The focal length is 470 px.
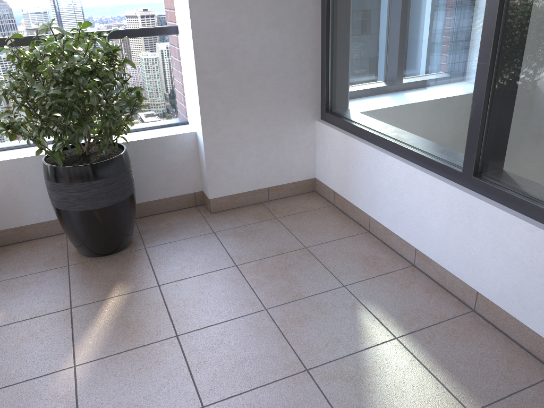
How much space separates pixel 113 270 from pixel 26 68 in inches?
41.5

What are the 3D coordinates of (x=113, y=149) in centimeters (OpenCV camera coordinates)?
(-86, -29, 254)

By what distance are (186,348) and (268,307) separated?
1.33 ft

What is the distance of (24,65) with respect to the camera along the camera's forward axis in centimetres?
227

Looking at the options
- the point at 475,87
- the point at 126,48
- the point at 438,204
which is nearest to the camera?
the point at 475,87

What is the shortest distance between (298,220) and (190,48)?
117 cm

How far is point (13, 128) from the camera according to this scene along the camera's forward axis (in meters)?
2.20

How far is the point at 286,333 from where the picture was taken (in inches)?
76.3

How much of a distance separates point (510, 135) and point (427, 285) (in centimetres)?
80

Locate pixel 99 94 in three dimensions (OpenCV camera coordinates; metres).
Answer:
(-0.75, -0.48, 2.05)

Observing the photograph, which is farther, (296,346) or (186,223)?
(186,223)

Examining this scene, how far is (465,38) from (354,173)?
103 cm

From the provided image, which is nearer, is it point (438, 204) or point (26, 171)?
point (438, 204)

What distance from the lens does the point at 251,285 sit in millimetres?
2264

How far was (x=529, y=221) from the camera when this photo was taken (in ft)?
5.54

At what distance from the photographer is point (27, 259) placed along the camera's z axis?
2.56 meters

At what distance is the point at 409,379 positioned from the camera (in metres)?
1.69

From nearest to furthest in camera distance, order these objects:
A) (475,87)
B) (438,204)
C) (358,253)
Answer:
(475,87)
(438,204)
(358,253)

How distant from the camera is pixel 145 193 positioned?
2.93m

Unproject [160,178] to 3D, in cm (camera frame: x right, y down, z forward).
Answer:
(-69, -16, 293)

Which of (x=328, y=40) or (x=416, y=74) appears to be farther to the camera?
(x=328, y=40)

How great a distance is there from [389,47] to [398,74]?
0.47 feet

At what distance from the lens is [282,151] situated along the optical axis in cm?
303
